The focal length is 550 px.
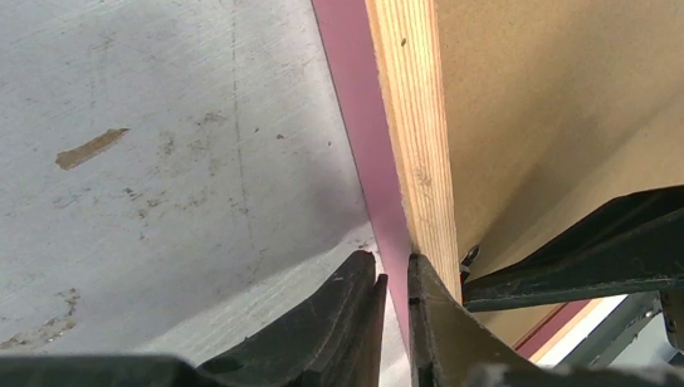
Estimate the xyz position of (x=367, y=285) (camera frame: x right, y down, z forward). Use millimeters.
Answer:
(6, 21, 122)

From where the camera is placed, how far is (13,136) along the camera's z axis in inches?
3.66

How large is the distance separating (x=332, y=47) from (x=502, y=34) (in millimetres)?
50

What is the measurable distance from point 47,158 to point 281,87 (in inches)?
1.75

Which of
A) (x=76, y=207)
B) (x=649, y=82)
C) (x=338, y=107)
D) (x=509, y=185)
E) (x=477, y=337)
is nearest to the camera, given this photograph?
(x=477, y=337)

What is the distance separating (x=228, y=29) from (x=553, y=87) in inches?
4.20

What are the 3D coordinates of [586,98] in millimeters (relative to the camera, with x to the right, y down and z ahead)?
(85, -33, 181)

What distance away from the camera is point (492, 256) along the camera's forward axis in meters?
0.199

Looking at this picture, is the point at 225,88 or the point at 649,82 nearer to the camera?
the point at 225,88

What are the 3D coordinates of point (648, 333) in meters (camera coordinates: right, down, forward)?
(0.325, 0.149, 0.538)

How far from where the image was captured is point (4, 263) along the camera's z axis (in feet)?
0.342

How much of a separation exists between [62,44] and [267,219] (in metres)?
0.060

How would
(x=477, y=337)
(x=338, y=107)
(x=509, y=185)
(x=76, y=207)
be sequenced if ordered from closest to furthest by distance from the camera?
(x=477, y=337)
(x=76, y=207)
(x=338, y=107)
(x=509, y=185)

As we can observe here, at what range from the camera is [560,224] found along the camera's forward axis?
221mm

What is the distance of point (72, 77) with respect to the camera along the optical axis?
3.67 inches

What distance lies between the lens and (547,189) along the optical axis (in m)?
0.198

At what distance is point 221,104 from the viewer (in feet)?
0.364

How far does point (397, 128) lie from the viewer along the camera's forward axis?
11.9cm

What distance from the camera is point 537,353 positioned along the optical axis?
0.901 ft

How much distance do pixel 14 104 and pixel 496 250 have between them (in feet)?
0.513

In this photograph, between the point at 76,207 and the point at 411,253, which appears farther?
the point at 411,253

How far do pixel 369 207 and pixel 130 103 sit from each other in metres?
0.072

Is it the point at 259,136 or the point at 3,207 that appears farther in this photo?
the point at 259,136
